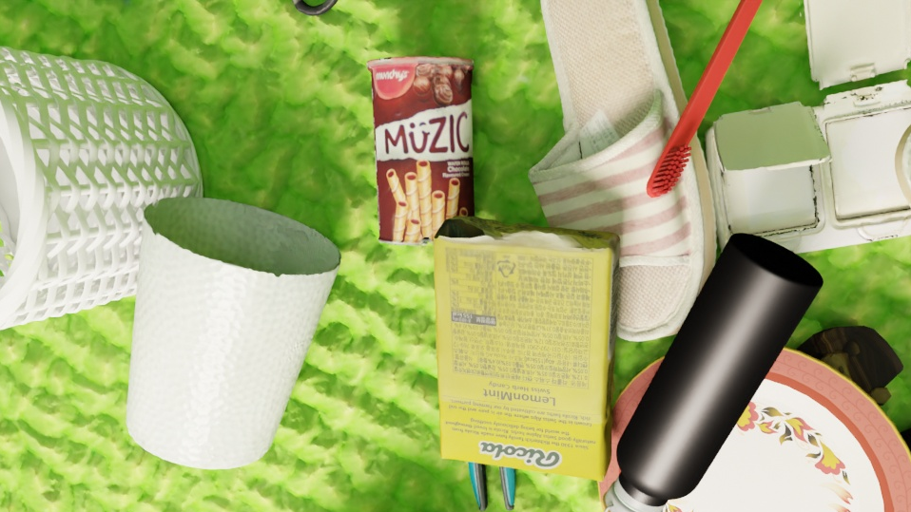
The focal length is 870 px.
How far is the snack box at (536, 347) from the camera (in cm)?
59.1
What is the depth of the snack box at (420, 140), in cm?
59.7
